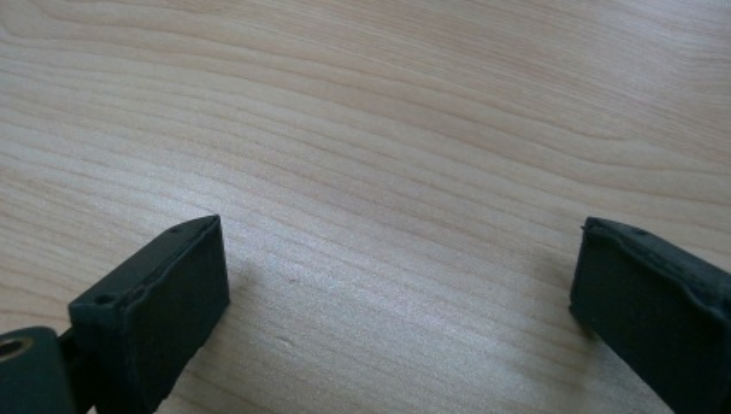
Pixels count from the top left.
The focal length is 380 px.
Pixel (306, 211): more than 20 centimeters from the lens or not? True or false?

false

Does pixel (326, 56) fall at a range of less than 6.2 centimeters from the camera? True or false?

false

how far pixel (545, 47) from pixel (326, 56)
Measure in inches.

3.2 inches

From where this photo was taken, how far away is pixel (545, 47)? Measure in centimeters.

14.0 centimeters

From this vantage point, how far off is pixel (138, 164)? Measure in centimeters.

11.9 centimeters

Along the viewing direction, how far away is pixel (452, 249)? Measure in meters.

0.107 meters

